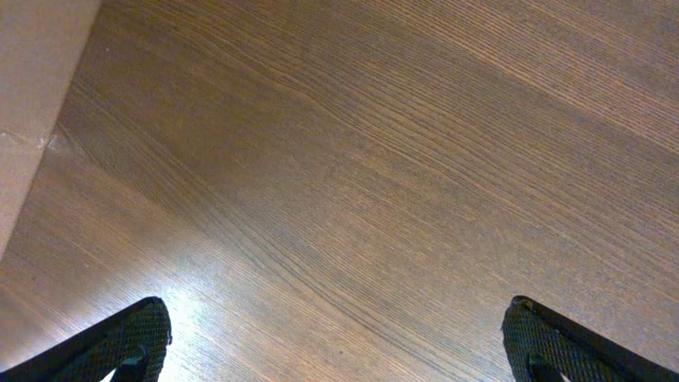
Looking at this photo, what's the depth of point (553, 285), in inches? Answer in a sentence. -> Along the camera's viewing axis, point (553, 285) is 11.9 in out.
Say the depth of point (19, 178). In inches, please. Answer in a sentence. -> The distance between the lens and point (19, 178) is 16.0 in.
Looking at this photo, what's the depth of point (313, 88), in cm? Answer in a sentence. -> The estimated depth of point (313, 88) from the camera is 33.8 cm.
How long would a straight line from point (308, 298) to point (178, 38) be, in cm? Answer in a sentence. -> A string stretched from point (308, 298) to point (178, 38) would measure 30.7 cm.
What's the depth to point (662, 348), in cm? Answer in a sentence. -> The depth of point (662, 348) is 28.8 cm.
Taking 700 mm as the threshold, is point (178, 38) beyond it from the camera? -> Nope
